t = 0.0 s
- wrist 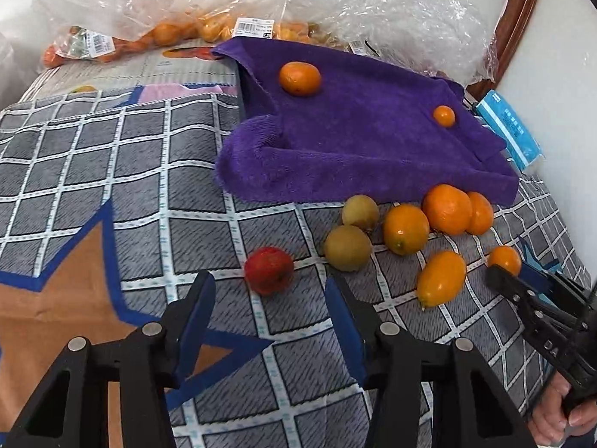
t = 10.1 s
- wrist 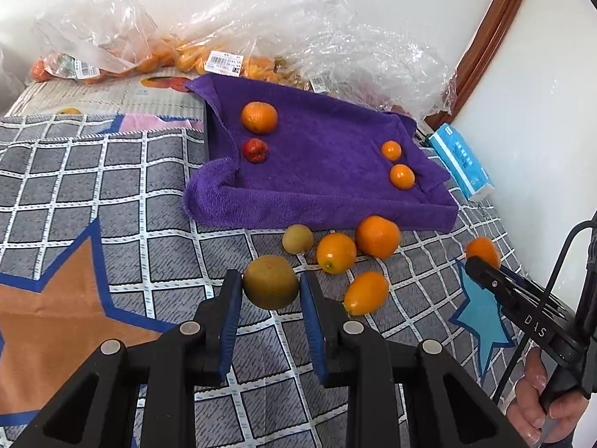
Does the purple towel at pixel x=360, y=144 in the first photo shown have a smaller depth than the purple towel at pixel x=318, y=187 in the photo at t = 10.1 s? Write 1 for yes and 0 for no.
1

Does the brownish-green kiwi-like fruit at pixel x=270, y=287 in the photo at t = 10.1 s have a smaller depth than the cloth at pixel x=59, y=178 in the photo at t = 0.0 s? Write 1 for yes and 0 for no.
1

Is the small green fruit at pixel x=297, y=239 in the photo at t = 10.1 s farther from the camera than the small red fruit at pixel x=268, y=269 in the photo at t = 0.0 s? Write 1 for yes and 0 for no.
1

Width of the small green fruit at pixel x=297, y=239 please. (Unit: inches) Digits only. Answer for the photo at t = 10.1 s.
1

